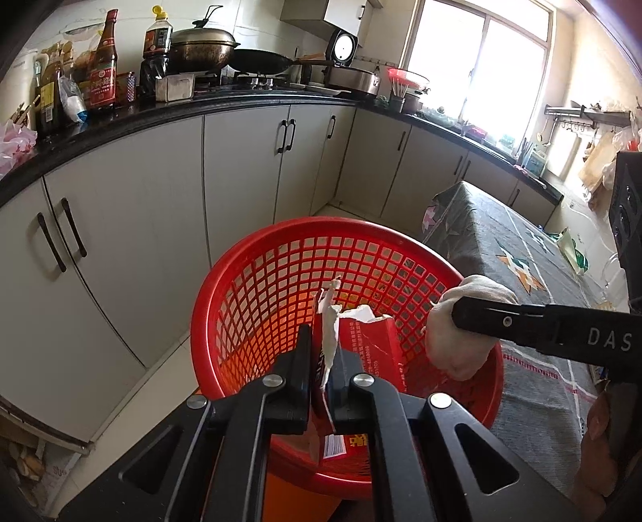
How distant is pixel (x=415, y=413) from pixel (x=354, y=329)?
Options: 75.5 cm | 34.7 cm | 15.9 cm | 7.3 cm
7.3 cm

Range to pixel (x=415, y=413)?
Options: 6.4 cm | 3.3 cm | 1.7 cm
6.4 cm

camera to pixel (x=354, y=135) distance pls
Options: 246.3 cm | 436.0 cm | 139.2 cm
139.2 cm

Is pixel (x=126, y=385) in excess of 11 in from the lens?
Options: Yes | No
Yes

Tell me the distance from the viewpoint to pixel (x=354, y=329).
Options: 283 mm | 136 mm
136 mm

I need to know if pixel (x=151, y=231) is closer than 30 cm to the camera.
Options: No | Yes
No

